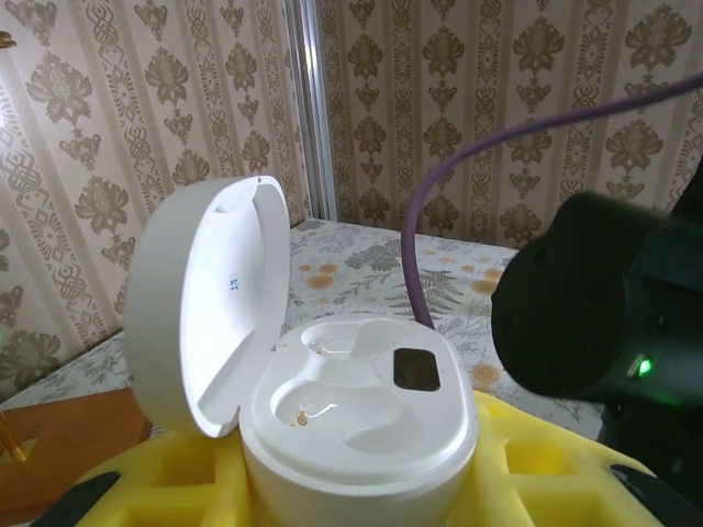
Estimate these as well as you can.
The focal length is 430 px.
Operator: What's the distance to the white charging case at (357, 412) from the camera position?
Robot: 0.069 m
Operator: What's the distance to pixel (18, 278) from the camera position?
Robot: 0.466 m
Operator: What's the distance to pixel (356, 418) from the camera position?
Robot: 0.068 m
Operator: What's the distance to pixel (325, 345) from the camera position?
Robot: 0.092 m
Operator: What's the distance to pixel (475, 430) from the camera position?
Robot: 0.066 m
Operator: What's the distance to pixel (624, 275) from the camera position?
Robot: 0.122 m
